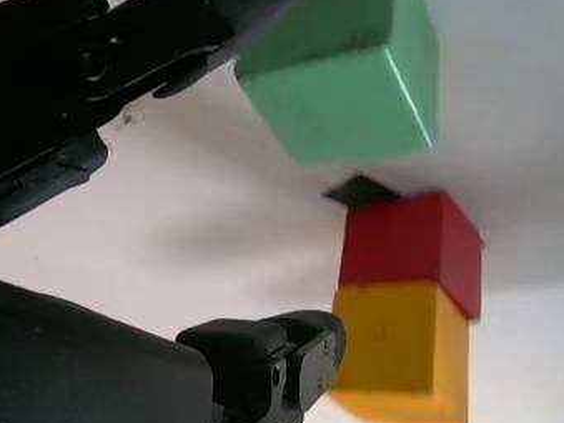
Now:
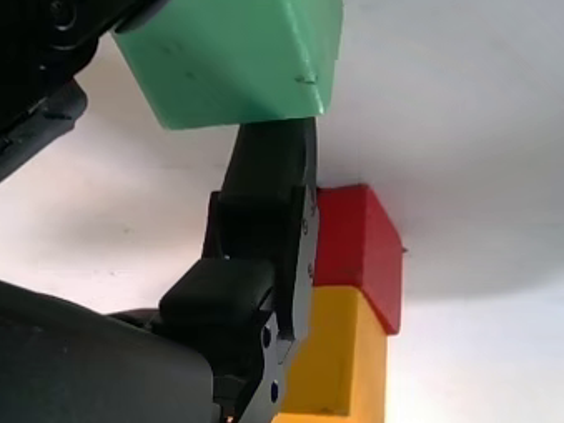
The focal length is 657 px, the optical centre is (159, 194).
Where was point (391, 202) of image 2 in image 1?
[467, 205]
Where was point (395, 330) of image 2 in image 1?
[475, 317]
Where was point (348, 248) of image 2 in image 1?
[428, 250]
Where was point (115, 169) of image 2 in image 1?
[221, 185]
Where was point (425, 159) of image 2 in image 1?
[494, 170]
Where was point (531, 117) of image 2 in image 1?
out of view
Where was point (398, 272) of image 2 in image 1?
[477, 265]
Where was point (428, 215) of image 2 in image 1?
[501, 215]
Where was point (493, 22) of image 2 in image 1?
[543, 64]
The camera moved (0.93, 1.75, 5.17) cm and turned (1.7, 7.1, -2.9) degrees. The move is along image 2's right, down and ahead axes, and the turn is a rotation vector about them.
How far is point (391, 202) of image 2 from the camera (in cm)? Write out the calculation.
Same point in image 1: (467, 205)
Lens distortion: small
Without the rotation = (467, 205) rotated by (-1.7, -7.1, 2.9) degrees = (372, 236)
Shift in y = 236 - 202 = 34 px
Pixels from centre = 236 - 194 = 42 px
Depth = (focal length * move down - pixels from centre * move ahead) / shift = (657 * 1.75 - 42 * 5.17) / 34 = (1149.75 - 217.14) / 34 = 932.61 / 34 = 27.4 cm
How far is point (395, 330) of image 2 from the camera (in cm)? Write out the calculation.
Same point in image 1: (475, 317)
Lens distortion: small
Without the rotation = (475, 317) rotated by (-1.7, -7.1, 2.9) degrees = (375, 344)
Shift in x = 375 - 395 = -20 px
Pixels from centre = 375 - 159 = 216 px
Depth = (focal length * move right - pixels from centre * move ahead) / shift = (657 * 0.93 - 216 * 5.17) / (-20) = (611.01 - 1116.72) / (-20) = -505.71 / (-20) = 25.3 cm
